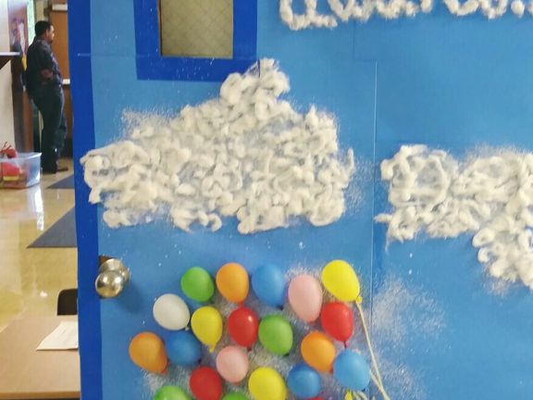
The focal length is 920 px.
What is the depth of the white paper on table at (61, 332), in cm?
266.4
